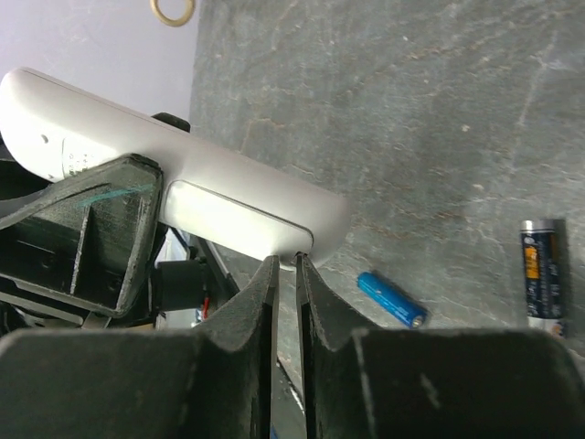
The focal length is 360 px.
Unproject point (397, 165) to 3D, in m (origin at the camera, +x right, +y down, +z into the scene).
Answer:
(0.055, -0.028, 0.186)

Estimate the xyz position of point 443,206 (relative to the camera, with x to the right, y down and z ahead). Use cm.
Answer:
(6.9, -0.6, 16.2)

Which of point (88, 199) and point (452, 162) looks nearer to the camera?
point (88, 199)

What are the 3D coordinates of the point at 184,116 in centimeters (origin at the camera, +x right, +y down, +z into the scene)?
(-19.2, -18.6, 64.1)

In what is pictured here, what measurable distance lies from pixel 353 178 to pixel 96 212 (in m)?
0.141

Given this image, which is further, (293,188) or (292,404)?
(292,404)

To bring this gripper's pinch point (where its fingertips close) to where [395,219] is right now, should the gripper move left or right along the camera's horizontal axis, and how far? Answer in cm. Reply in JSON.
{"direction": "right", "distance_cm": 5.7}

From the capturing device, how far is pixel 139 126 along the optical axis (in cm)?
12.8

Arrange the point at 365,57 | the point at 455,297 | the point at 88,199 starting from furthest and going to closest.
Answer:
the point at 365,57 > the point at 455,297 > the point at 88,199

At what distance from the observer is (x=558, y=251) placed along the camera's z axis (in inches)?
4.76

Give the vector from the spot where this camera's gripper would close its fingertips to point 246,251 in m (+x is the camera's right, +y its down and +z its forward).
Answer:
(-0.016, -0.005, 0.000)

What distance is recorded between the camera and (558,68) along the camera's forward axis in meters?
0.121

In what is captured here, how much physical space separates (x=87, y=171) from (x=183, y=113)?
1.800 feet

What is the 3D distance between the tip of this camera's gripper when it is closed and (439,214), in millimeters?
75

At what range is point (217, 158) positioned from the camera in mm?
137

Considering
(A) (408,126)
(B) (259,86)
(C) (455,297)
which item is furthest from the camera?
(B) (259,86)

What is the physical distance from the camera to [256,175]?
14.0 cm

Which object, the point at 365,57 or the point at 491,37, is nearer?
the point at 491,37

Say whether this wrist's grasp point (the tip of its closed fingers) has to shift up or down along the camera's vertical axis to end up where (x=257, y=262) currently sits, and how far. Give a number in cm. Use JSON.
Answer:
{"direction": "down", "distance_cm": 2.3}

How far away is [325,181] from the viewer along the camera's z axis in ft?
0.802

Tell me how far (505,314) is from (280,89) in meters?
0.242

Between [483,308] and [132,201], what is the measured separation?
145 mm

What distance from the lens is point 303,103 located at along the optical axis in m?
0.269

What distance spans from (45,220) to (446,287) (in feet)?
0.576

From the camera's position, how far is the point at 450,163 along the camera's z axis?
15.9 cm

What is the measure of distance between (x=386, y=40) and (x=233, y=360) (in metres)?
0.198

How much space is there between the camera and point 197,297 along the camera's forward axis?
43.9 centimetres
